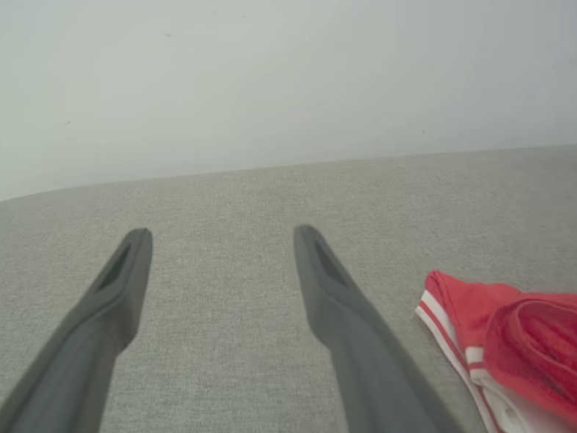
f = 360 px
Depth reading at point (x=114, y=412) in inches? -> 7.5 inches.
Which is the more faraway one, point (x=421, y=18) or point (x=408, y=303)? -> Point (x=421, y=18).
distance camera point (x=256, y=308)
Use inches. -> 9.8 inches.
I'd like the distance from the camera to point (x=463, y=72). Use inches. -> 23.7 inches.
